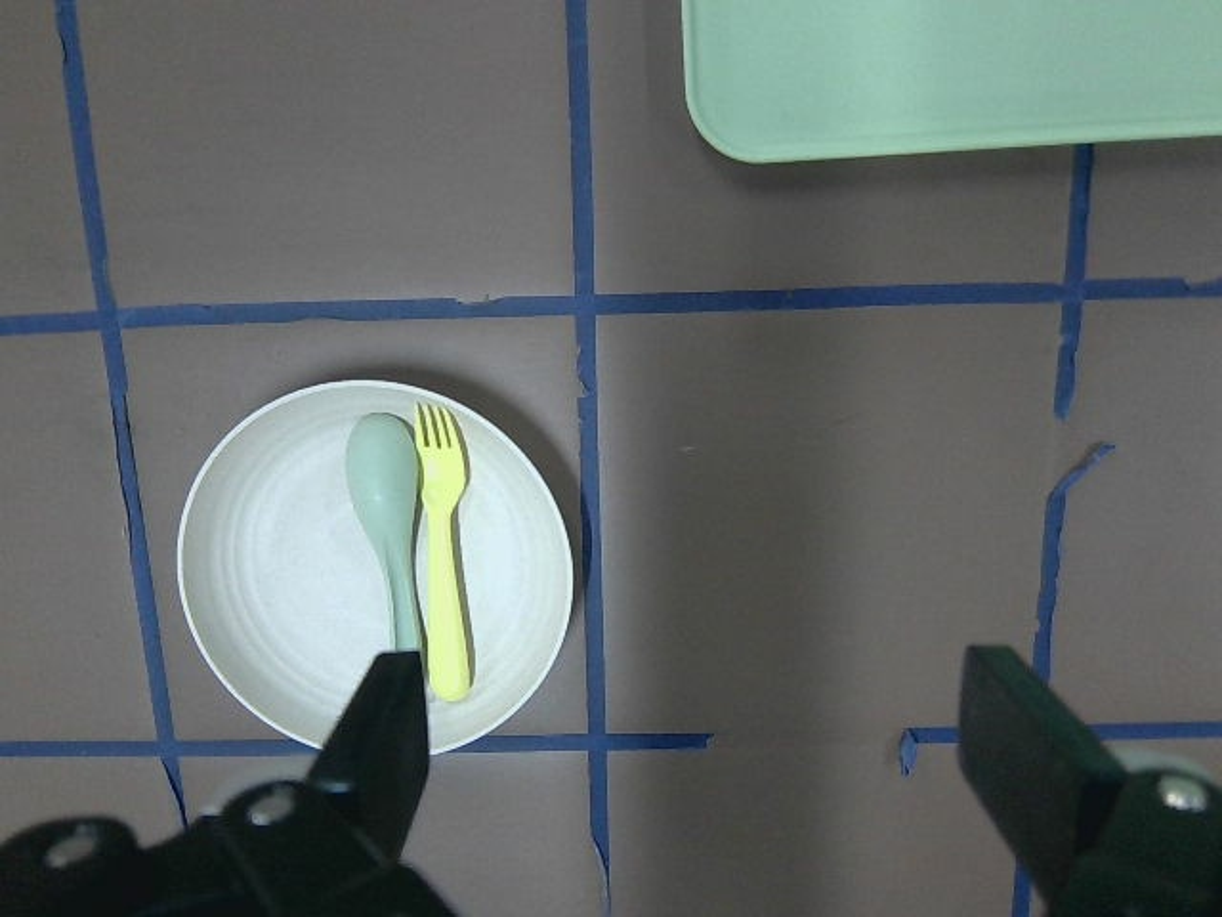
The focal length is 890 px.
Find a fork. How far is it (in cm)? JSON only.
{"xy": [443, 463], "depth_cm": 44.5}
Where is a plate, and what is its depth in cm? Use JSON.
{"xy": [281, 587], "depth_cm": 47.3}
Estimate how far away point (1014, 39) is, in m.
0.406
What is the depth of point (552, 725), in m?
0.493
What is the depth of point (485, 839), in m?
0.509
